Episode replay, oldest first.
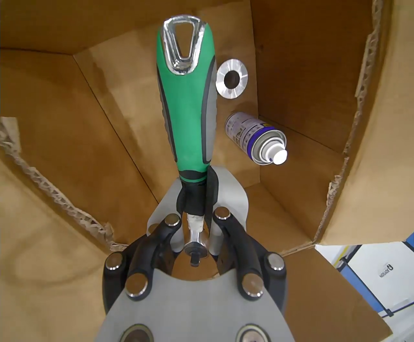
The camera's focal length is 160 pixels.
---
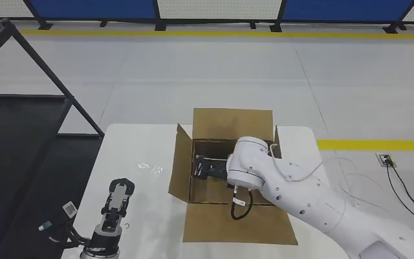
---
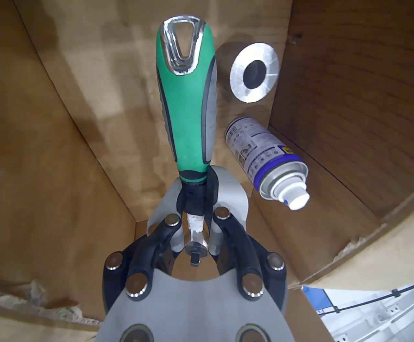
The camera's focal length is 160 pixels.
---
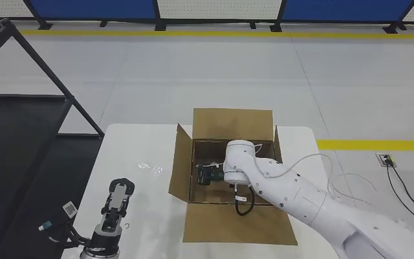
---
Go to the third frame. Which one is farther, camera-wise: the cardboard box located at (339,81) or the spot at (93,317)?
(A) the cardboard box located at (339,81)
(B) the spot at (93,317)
B
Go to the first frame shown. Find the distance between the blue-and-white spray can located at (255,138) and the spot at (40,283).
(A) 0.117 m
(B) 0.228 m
B
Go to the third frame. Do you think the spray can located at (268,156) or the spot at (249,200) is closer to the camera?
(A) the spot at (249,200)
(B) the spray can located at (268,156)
B
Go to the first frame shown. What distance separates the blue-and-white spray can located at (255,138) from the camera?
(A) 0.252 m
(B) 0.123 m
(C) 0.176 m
C
